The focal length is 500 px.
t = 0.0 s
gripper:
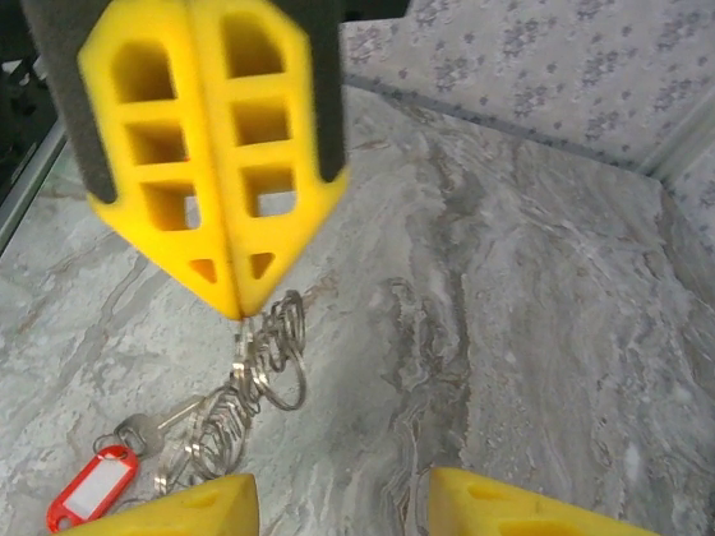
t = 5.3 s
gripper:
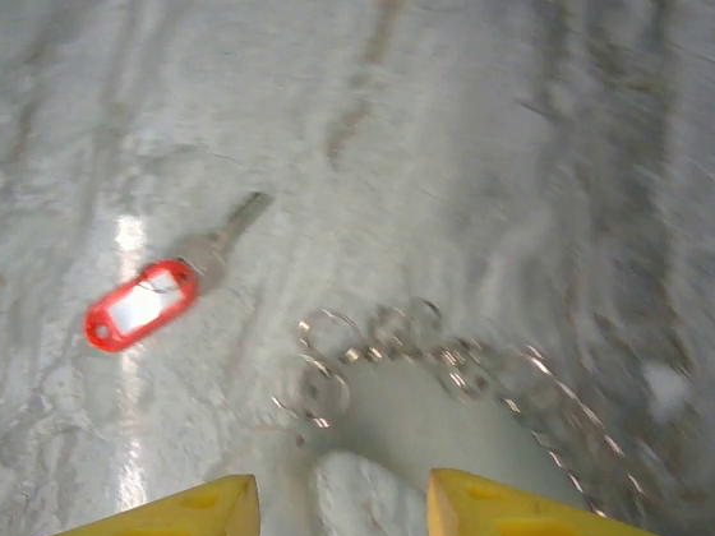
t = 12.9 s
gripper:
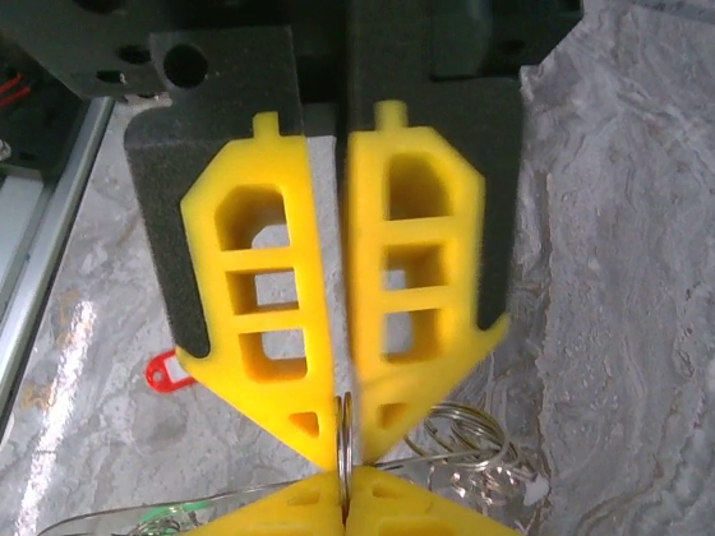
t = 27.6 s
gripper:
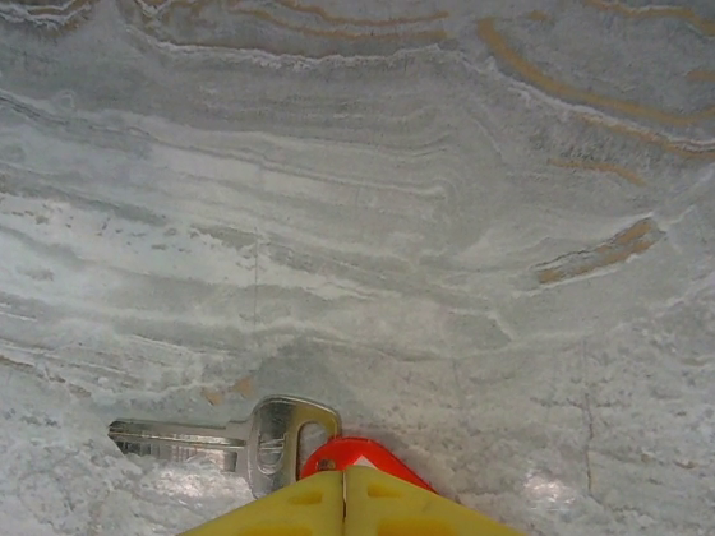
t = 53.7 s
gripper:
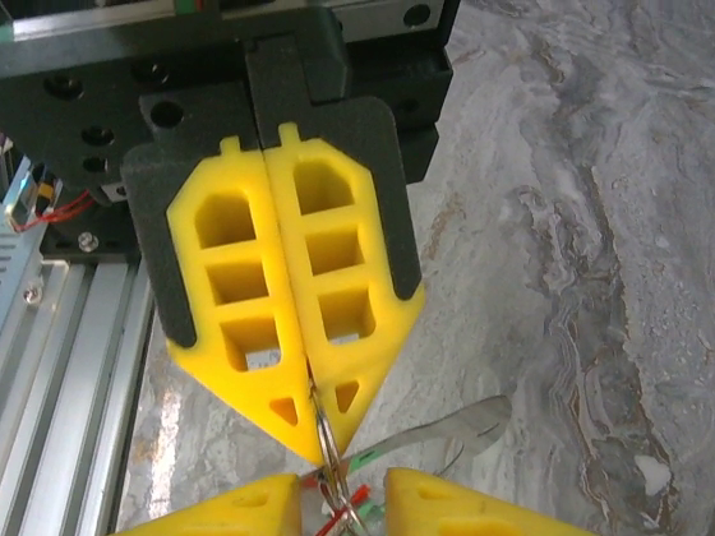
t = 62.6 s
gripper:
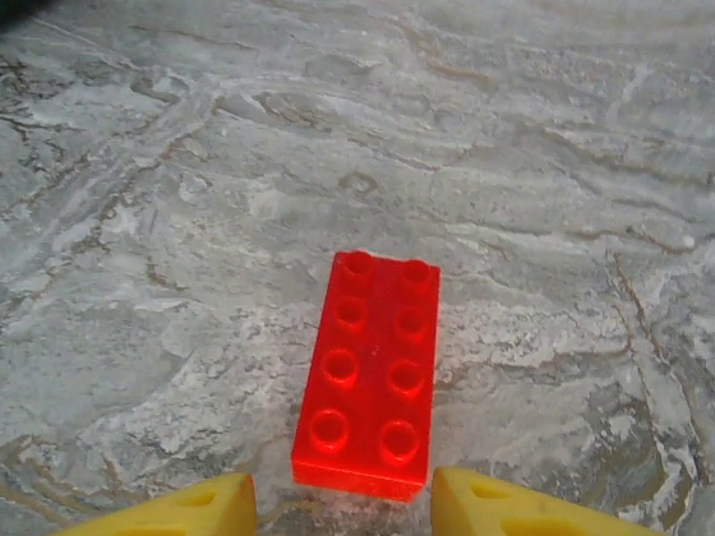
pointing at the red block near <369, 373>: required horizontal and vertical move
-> Right by 7 millimeters, then up by 5 millimeters
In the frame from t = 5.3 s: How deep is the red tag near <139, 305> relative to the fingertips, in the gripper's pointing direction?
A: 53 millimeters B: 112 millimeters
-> B
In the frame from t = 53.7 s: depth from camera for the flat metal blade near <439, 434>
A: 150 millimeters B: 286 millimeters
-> B
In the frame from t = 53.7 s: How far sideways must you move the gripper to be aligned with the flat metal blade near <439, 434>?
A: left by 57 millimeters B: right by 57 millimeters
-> B
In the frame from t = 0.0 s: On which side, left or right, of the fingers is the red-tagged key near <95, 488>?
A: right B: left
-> B
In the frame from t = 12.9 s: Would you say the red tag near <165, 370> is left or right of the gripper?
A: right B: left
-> B
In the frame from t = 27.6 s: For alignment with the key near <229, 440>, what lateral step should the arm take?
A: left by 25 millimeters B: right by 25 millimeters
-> A
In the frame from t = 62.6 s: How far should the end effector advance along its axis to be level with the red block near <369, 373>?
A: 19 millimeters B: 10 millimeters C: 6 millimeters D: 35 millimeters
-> D
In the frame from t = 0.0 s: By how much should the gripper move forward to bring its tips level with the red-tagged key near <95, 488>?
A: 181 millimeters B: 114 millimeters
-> B
